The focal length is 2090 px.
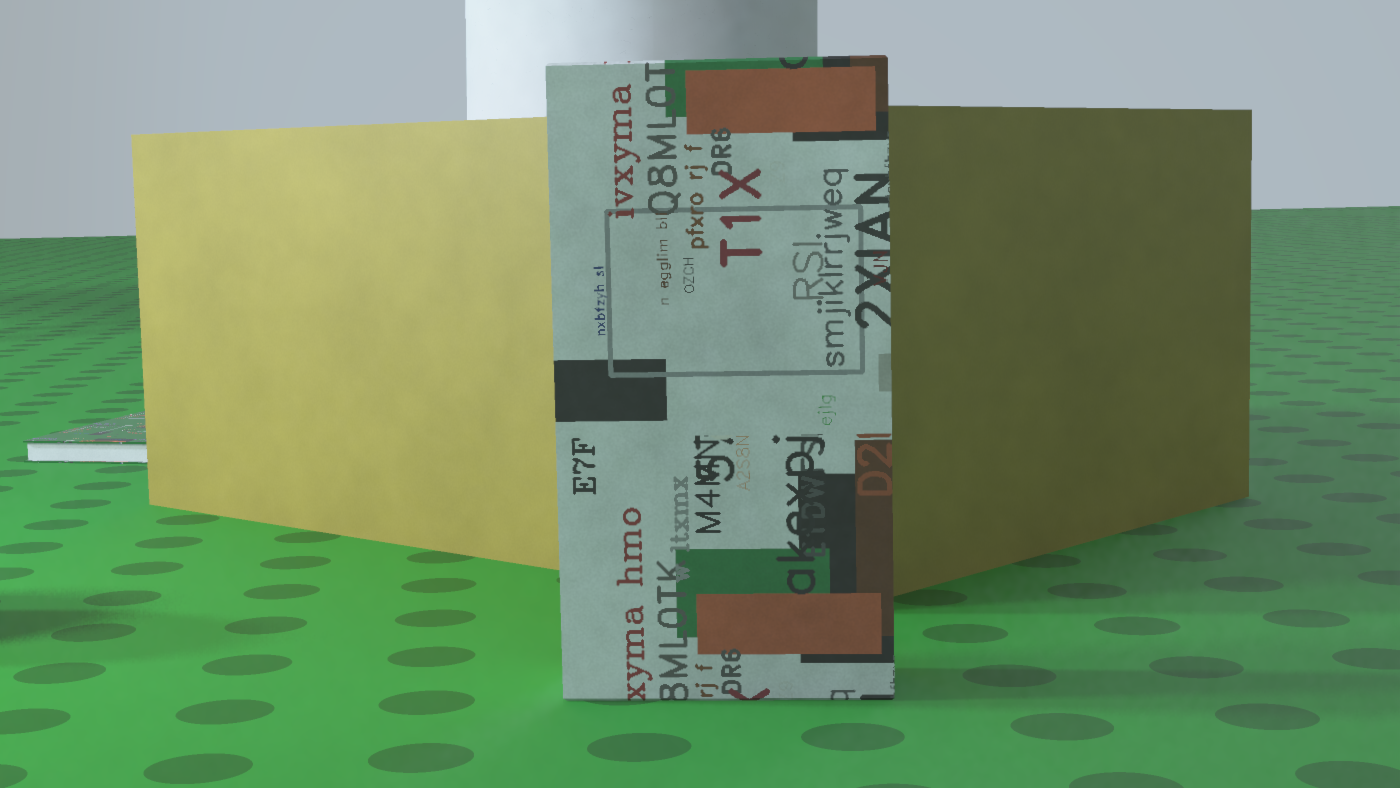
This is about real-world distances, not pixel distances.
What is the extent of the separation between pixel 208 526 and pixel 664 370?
0.385 m

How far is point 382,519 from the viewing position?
0.858 meters

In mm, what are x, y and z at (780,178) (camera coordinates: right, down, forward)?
(22, -59, 576)

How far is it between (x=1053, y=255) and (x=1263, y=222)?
3914mm

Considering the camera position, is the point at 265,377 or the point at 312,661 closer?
the point at 312,661

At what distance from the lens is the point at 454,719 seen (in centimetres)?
57.9

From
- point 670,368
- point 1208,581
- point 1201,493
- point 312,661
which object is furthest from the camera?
point 1201,493

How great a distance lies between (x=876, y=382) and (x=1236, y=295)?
14.88 inches

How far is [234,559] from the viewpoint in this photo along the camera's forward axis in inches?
32.54

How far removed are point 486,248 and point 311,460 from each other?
14.5 cm

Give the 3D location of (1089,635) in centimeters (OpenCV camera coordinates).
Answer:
(12.4, 7.7, 66.5)

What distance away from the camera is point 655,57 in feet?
3.004

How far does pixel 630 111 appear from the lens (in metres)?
0.577

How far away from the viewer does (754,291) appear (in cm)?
58.0

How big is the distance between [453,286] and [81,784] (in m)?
0.328

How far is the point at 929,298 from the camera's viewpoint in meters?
0.737

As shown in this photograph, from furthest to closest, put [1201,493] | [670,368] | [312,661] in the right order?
[1201,493], [312,661], [670,368]

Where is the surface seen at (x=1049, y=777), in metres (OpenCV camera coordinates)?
(0.086, 0.094, 0.514)

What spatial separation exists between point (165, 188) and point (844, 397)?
0.462 m

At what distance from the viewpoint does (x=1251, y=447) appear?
1082 millimetres

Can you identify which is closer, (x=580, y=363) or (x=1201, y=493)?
(x=580, y=363)

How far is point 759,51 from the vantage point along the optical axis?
3.075 ft
